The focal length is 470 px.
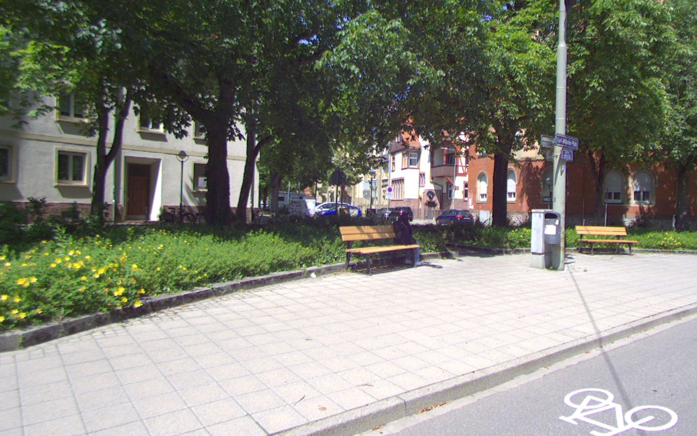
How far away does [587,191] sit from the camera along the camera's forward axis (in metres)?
34.8

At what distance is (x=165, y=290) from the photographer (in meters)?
6.04

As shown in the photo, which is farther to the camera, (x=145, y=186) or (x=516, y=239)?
(x=145, y=186)

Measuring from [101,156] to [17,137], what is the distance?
451cm

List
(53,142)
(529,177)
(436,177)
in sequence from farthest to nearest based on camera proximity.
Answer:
(436,177) > (529,177) > (53,142)

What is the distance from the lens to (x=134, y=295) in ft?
18.3

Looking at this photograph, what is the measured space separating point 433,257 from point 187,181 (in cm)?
2024

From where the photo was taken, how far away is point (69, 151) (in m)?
23.9

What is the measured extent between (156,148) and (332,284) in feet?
73.4

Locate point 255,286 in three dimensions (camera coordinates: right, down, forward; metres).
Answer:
(-1.37, 0.97, 7.10)

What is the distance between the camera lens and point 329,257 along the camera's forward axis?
907 centimetres

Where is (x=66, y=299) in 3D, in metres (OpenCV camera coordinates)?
(-2.77, 0.77, 4.85)

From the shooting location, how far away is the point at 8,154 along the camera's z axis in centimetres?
2217

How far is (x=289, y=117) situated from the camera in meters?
15.4

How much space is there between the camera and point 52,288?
4789 mm

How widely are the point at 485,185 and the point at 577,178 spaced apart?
883 cm

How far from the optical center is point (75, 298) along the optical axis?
4.86 metres

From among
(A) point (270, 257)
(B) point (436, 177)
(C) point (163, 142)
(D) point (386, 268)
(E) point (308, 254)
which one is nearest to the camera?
(A) point (270, 257)

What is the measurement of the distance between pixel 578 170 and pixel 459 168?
2029 centimetres

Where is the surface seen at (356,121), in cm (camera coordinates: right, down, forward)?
(30, -335, 1707)

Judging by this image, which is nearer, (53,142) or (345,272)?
(345,272)

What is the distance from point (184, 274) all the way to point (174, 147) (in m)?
23.0

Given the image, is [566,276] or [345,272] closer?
[345,272]
